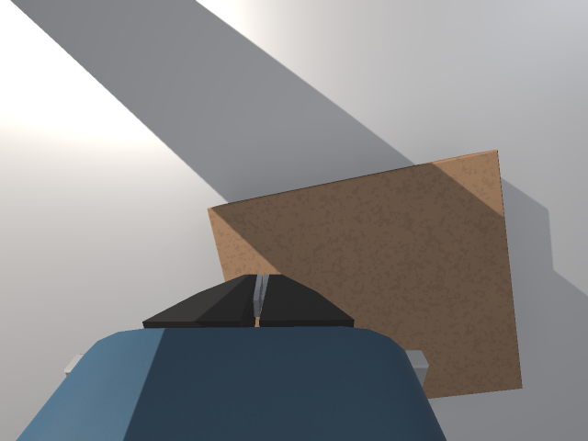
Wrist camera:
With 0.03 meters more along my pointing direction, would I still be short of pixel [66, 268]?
yes
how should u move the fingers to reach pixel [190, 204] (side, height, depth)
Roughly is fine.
0.05 meters to the left / 0.01 meters up / 0.06 meters forward
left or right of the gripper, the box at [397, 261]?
right
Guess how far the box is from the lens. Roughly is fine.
roughly 0.14 meters
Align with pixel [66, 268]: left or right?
left
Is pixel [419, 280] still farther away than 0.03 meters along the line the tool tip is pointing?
no
